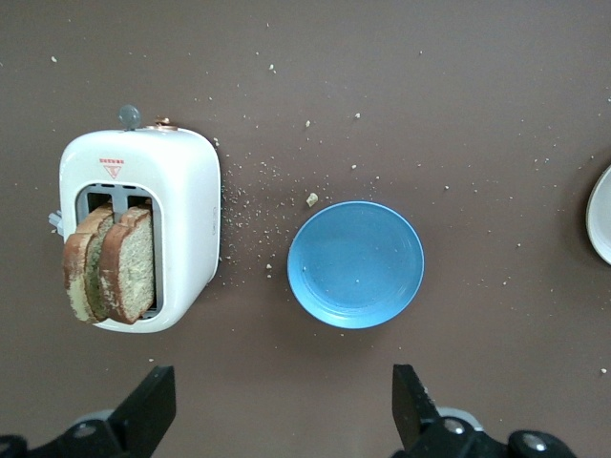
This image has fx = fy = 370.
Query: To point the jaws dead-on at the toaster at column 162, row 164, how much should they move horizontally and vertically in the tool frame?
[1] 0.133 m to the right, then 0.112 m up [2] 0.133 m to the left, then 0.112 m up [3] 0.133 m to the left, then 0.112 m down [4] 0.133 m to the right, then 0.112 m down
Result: 2
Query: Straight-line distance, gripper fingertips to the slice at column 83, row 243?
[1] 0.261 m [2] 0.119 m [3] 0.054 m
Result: 1
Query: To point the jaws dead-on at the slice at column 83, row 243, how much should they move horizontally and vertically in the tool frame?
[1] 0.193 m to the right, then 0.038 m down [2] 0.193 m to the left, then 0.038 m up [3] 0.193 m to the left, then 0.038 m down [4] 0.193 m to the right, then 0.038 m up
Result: 2
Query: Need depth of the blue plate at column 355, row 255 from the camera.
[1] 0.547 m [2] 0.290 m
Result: 1
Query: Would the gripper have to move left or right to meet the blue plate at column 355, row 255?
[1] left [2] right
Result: 2
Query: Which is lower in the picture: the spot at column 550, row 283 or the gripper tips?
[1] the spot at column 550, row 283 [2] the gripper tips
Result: 2
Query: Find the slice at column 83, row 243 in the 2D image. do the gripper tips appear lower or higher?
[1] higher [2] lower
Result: 2
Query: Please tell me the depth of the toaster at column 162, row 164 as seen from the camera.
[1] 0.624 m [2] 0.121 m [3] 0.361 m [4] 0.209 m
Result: 3
